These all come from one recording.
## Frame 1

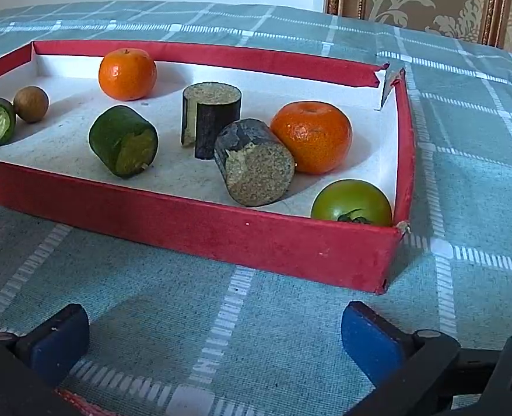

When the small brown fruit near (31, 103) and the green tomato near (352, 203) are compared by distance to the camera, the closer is the green tomato.
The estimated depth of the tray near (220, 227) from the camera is 16.7 centimeters.
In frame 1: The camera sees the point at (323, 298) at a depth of 17.1 centimeters.
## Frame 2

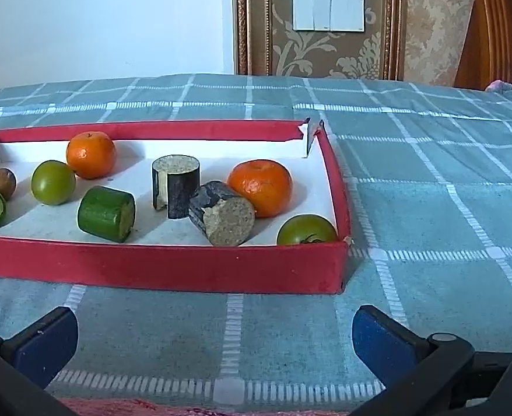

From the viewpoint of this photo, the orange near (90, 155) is 33.5 centimeters away.
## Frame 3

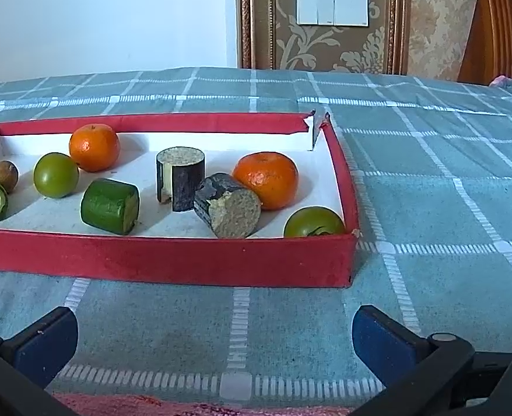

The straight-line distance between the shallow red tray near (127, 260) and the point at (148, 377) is 6.6 centimeters.
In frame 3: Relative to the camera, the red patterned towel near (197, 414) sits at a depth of 14.5 centimeters.
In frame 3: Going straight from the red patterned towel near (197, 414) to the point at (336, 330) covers 8.6 centimeters.
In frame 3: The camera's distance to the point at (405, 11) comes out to 92.0 centimeters.
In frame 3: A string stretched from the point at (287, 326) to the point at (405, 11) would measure 94.6 centimeters.
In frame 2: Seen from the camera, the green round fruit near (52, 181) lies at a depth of 29.6 centimeters.
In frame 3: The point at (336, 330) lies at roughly 20.6 centimeters from the camera.
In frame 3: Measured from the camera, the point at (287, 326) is 20.8 centimeters away.
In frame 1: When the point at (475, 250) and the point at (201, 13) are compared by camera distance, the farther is the point at (201, 13).
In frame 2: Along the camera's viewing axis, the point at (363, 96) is 58.6 centimeters out.
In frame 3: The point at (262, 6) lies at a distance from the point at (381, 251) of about 71.6 centimeters.
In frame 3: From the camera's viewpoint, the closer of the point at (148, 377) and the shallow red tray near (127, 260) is the point at (148, 377).
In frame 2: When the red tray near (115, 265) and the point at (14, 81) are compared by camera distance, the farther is the point at (14, 81).
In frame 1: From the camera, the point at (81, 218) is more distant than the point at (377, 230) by 3.1 centimeters.
